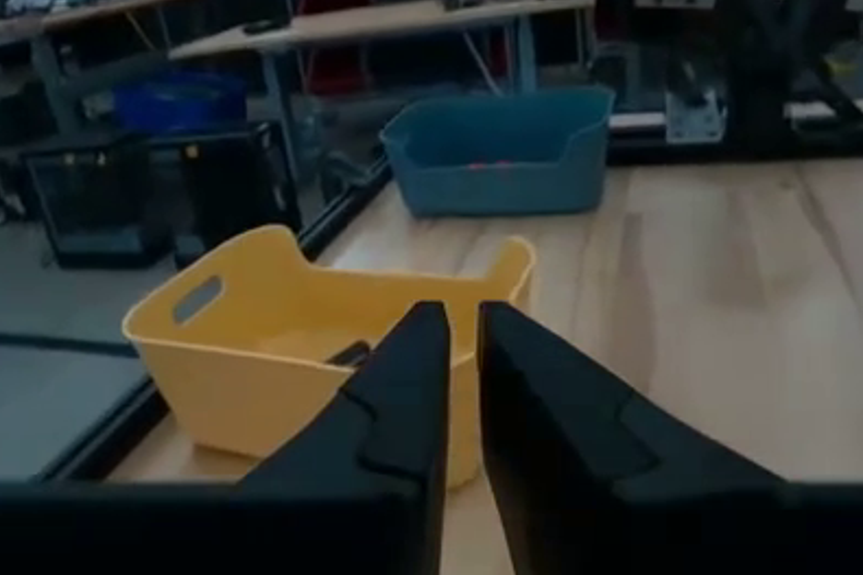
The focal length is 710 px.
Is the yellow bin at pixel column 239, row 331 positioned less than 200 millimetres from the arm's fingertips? No
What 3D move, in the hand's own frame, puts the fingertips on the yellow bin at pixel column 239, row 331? Left: 108 millimetres / down: 171 millimetres / forward: 301 millimetres
